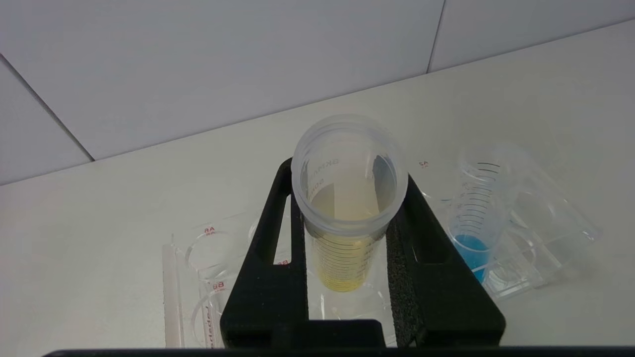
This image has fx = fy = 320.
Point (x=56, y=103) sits 28 centimetres from the camera.
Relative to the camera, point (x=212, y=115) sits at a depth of 34 centimetres.
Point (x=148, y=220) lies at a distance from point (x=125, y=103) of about 11 centimetres.
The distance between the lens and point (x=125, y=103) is 30 centimetres.
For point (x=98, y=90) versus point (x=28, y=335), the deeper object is point (x=98, y=90).
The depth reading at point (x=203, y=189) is 30 centimetres.
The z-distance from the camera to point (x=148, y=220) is 29 centimetres.
